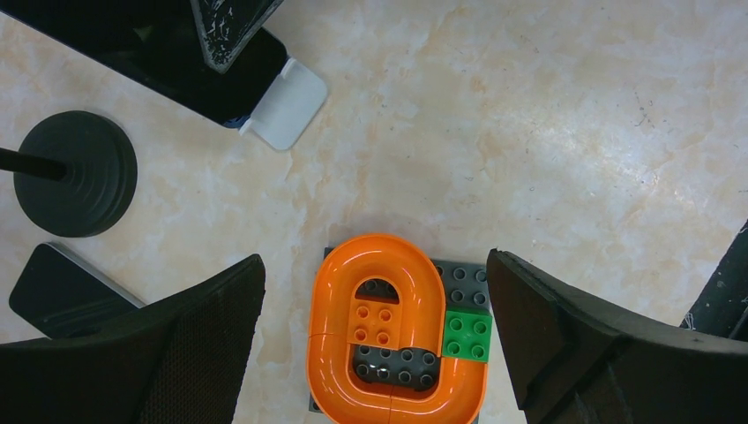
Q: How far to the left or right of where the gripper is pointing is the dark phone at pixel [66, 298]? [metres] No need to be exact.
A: 0.28 to the left
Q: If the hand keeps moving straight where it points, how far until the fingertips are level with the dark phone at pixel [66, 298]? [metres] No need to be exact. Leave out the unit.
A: 0.07
